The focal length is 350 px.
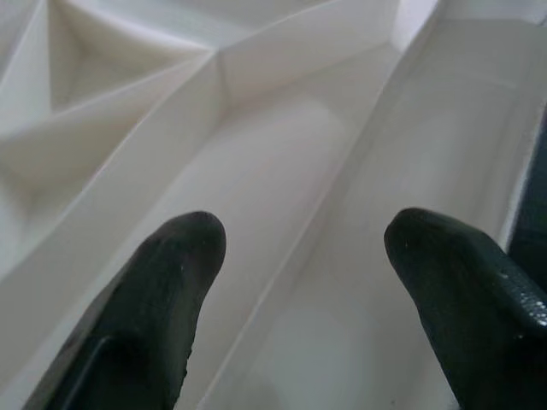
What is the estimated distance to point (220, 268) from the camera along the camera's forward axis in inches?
4.01

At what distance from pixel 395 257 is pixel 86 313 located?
0.252 ft

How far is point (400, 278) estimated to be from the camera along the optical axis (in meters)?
0.099

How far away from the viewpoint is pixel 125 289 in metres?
0.062

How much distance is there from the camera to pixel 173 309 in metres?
0.065

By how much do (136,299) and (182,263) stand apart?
0.043 ft

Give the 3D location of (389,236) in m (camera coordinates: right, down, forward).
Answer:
(0.033, 0.009, 0.101)

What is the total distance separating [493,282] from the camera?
0.198 ft

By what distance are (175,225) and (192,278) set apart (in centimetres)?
1.4

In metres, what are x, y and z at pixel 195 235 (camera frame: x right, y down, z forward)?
(-0.019, 0.007, 0.081)

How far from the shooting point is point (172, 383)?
0.066 metres

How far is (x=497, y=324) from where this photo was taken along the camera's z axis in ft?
0.191

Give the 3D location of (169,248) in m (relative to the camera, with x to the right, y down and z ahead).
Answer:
(-0.022, 0.009, 0.073)

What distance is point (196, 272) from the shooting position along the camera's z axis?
3.08 inches

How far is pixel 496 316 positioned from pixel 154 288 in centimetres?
6.0

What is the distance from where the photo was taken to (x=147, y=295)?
0.203ft

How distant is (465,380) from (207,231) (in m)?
0.063
